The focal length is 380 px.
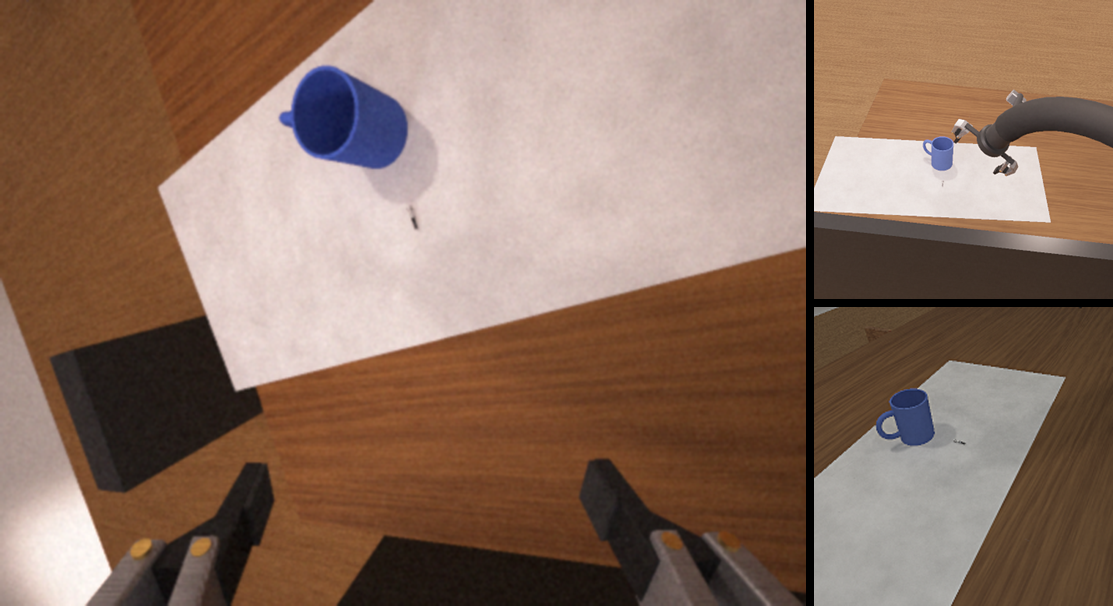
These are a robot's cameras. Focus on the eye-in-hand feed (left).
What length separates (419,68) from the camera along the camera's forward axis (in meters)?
0.326

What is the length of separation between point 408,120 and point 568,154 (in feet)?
0.469

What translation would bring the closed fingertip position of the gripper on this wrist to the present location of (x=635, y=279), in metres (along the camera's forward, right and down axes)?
(0.156, 0.167, -0.077)

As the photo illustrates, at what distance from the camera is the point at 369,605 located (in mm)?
562

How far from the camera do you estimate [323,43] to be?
0.364 m

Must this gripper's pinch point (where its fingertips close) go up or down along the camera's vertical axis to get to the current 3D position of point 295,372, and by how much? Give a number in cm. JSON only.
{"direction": "down", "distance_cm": 2.7}

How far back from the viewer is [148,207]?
2112 mm

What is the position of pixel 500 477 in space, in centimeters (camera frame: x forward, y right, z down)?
(37.3, 9.8, 17.3)

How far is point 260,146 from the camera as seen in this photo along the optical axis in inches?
16.81

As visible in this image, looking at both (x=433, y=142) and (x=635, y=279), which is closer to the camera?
(x=635, y=279)

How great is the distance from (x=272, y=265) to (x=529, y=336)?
30.7cm

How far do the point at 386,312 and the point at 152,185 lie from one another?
224.3 centimetres

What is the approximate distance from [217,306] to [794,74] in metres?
0.592

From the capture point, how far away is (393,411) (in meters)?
0.418

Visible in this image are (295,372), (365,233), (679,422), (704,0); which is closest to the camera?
(704,0)

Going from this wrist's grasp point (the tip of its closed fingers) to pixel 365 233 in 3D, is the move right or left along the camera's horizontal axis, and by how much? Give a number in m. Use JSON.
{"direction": "left", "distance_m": 0.047}

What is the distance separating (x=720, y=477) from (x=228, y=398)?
6.100 ft

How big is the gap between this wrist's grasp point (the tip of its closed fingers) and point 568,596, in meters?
0.525

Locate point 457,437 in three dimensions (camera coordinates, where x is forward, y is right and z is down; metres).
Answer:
(0.387, 0.056, 0.139)

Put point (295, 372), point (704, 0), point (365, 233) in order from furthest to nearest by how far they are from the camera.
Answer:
point (295, 372), point (365, 233), point (704, 0)

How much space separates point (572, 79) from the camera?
0.907ft

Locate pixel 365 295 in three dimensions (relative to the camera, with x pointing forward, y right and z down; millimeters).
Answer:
(402, -40, -8)

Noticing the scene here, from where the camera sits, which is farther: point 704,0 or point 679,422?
point 679,422

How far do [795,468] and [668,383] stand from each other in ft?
0.306

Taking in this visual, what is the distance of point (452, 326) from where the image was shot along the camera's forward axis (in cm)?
36.3

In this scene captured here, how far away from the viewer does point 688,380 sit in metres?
0.282

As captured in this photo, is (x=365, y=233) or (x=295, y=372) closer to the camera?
(x=365, y=233)
